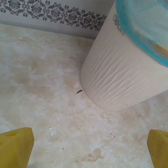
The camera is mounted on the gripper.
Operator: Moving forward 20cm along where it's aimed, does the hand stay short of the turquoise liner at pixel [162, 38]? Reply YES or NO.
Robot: NO
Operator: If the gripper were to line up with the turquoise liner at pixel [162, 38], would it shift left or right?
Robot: right
